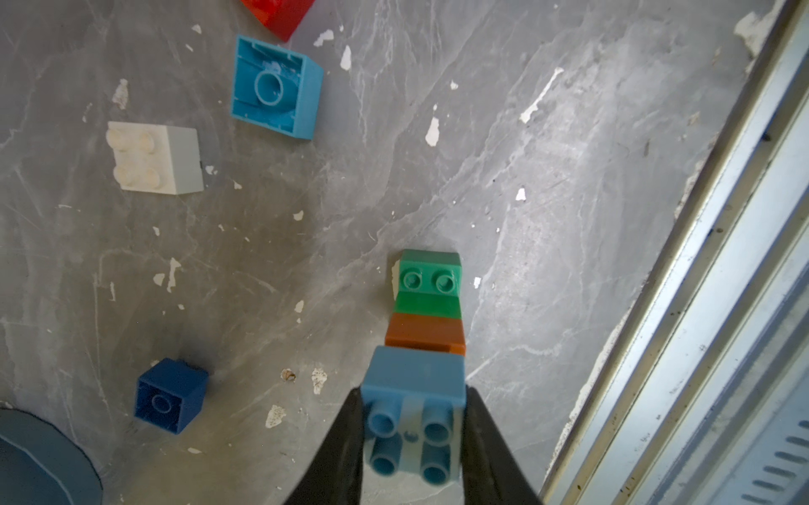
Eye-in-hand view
[request] Lateral shift needed to align the end effector with the green square brick at pixel (428, 270)? A rough figure will do. Write numbers in words.
[reply] one centimetre right
[request] Robot, how far forward along the tool axis is the green square brick at pixel (428, 270) from your fingertips? A rough figure will do. Write numbers in words.
[reply] five centimetres
